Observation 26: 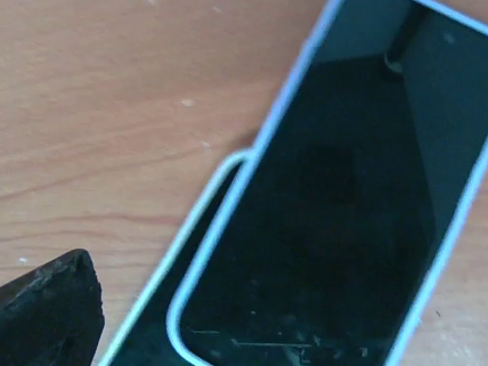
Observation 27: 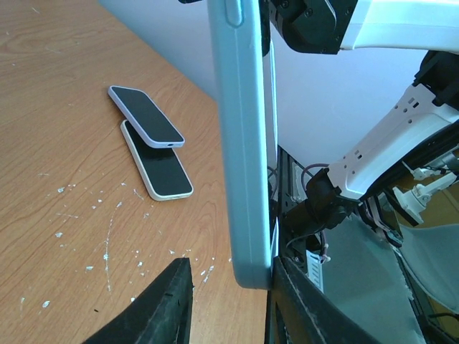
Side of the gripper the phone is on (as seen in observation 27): left
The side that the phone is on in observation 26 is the right.
